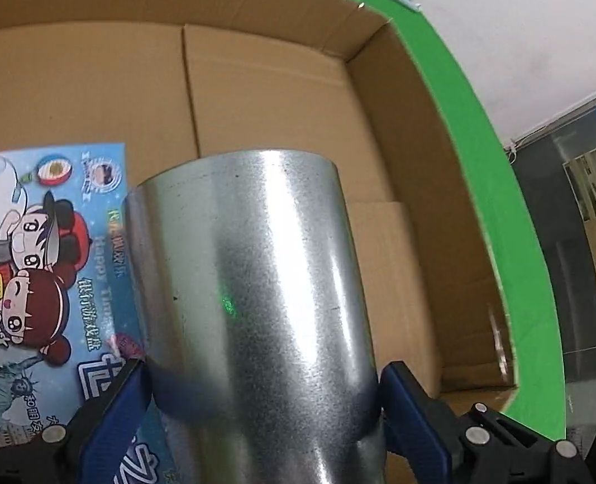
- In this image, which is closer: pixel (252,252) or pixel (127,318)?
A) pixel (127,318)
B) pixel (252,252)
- B) pixel (252,252)
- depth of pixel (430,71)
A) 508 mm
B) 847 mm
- A) 508 mm
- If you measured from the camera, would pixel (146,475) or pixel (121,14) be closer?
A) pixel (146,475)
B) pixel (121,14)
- A) pixel (146,475)
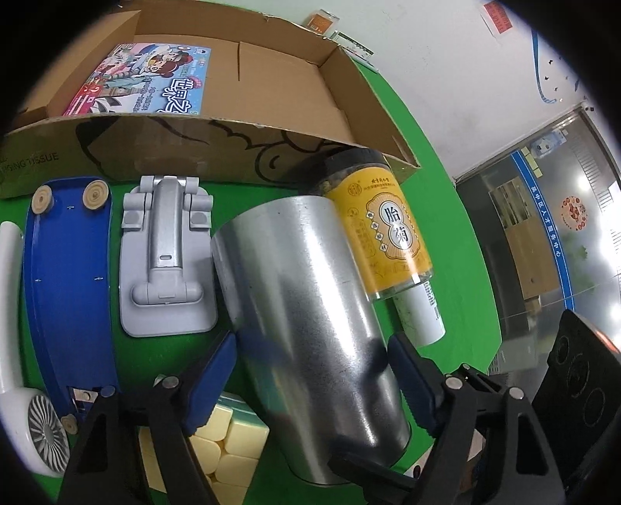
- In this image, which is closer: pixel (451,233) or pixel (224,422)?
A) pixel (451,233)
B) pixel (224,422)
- B) pixel (224,422)
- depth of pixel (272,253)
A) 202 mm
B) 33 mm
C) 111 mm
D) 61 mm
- C) 111 mm
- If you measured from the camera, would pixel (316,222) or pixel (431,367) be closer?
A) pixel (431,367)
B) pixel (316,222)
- A) pixel (431,367)
